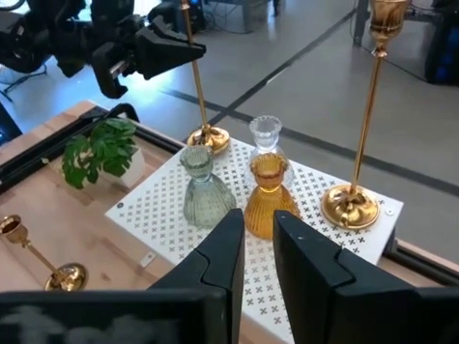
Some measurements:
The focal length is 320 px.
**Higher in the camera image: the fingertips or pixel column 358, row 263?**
the fingertips

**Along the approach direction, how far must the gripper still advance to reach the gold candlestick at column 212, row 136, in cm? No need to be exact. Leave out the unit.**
38

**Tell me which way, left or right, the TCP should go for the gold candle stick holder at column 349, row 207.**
right

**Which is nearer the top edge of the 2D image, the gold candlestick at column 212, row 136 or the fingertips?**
the gold candlestick at column 212, row 136

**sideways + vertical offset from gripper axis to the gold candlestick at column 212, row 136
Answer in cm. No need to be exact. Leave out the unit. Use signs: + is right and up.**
[-5, -7]

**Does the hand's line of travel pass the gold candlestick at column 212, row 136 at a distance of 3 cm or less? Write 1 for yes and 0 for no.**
0

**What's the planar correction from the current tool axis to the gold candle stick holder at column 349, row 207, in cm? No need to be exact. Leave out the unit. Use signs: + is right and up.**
[12, -11]

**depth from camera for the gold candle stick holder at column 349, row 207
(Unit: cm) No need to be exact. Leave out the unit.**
37

